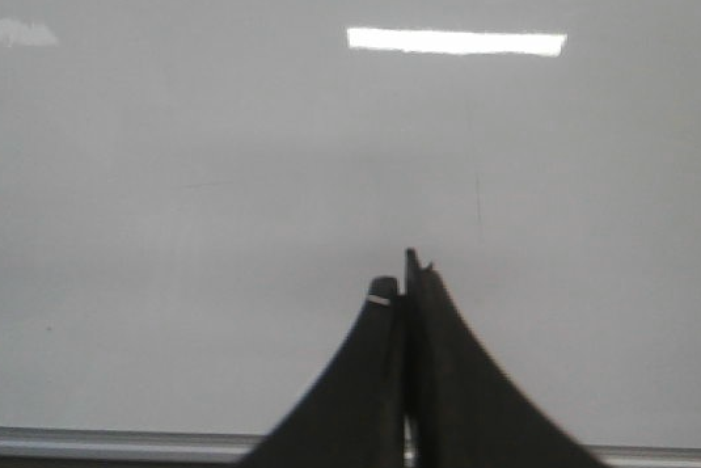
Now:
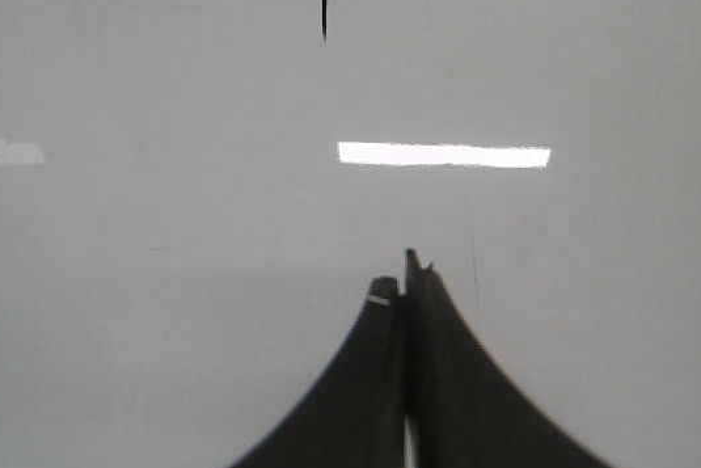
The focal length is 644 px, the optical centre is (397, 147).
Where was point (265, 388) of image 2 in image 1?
[291, 310]
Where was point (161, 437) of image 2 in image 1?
[202, 348]
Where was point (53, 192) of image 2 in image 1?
[91, 136]
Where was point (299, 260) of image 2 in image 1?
[319, 200]
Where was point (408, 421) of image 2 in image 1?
on the gripper
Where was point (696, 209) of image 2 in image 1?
[688, 157]
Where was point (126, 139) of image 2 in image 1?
[155, 87]
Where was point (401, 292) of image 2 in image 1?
on the gripper
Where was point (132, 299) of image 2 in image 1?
[171, 233]
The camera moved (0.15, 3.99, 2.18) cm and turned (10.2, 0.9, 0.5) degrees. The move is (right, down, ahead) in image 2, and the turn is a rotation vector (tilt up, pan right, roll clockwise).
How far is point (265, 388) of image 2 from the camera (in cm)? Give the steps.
Match in image 1: (291, 310)
Lens distortion: small
Without the rotation = (291, 310) rotated by (-10.2, -0.9, -0.5) degrees = (275, 441)
Parallax in y = 441 - 388 = 53 px
Pixels from centre = 441 - 147 = 294 px
Depth = (focal length × move down - pixels from centre × move ahead) / parallax = (644 × 3.99 - 294 × 2.18) / 53 = (2569.56 - 640.92) / 53 = 1928.64 / 53 = 36.4 cm
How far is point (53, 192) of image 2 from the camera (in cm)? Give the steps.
Match in image 1: (91, 136)
Lens distortion: small
Without the rotation = (91, 136) rotated by (-10.2, -0.9, -0.5) degrees = (75, 255)
Parallax in y = 255 - 192 = 63 px
Pixels from centre = 255 - 147 = 108 px
Depth = (focal length × move down - pixels from centre × move ahead) / parallax = (644 × 3.99 - 108 × 2.18) / 63 = (2569.56 - 235.44) / 63 = 2334.12 / 63 = 37.0 cm
